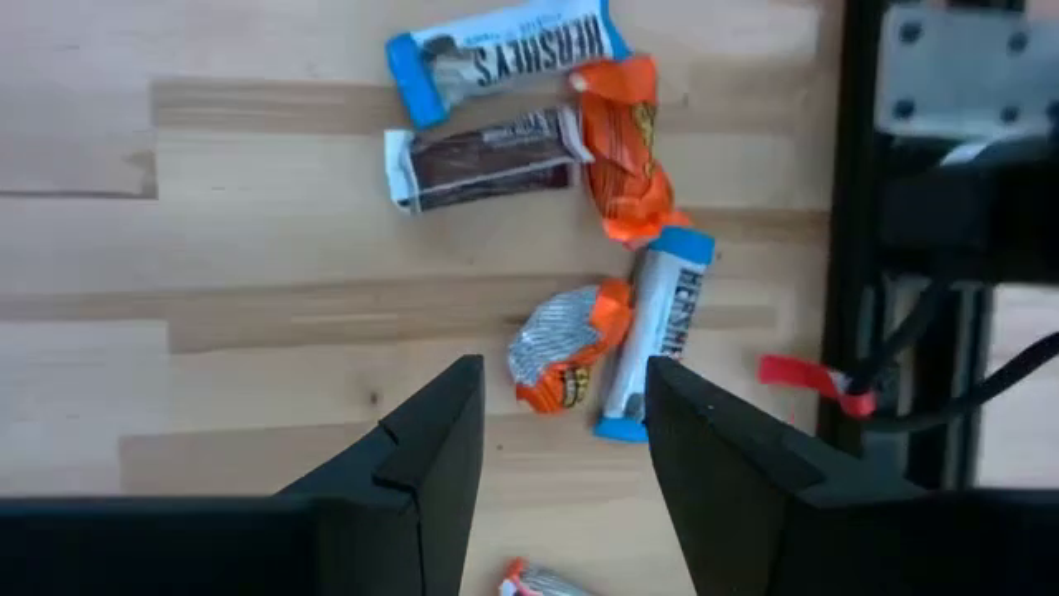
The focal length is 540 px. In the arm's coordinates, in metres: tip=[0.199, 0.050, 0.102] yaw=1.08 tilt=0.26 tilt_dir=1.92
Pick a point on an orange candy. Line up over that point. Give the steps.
Orange candy: at (558, 350)
Going straight down, the gripper lands at: (504, 293)
Offset right in the picture ≈ 0.018 m
Offset up in the picture ≈ -0.020 m
Picture right, in the arm's axes = (cos(yaw), sin(yaw)) = (cos(1.08), sin(1.08)) = (0.471, 0.882)
Picture up, in the arm's axes = (-sin(yaw), cos(yaw)) = (-0.882, 0.471)
Move = offset right × picture right + offset up × picture up = 0.018 × (0.471, 0.882) + (-0.020) × (-0.882, 0.471) = (0.026, 0.006) m
New position = tip + move = (0.199, 0.050) + (0.026, 0.006) = (0.225, 0.056) m
Distance to move = √(0.026² + 0.006²) = 0.027 m
Lined up already (within 0.02 m)? 0.027 ≥ 0.02, so no
